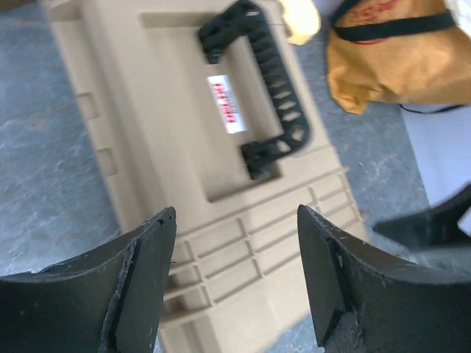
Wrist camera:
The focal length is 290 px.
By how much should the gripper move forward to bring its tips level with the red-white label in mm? 155 millimetres
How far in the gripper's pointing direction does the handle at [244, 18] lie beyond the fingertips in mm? 179 millimetres
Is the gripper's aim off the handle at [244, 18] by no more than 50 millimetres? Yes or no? Yes
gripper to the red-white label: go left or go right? Left
